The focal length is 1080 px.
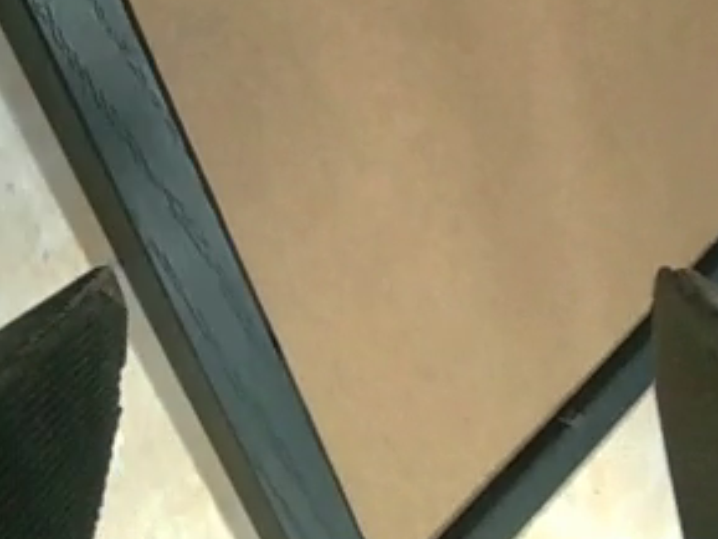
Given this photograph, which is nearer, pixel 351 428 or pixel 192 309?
pixel 192 309

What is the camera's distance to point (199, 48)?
0.631ft

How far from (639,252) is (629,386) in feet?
0.125

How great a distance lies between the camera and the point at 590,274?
0.962 ft

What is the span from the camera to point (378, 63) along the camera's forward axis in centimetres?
22.7

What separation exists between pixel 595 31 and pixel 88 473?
189mm

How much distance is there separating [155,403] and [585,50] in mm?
140

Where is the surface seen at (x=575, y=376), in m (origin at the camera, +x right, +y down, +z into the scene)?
(0.059, 0.028, 0.294)

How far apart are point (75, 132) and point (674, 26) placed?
0.183 m

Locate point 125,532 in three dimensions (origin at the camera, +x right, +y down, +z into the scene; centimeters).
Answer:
(-4.5, 5.1, 21.6)

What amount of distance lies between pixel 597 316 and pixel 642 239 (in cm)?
2.8

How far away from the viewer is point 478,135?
9.95 inches

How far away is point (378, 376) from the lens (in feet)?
0.802

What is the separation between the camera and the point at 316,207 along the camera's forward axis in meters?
0.220

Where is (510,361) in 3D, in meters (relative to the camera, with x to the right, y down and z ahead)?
(0.039, 0.023, 0.277)

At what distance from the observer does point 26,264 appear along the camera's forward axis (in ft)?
0.618

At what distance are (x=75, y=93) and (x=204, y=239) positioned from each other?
3.8 cm

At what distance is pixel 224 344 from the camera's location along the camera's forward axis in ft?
0.677

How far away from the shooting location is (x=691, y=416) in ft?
0.426
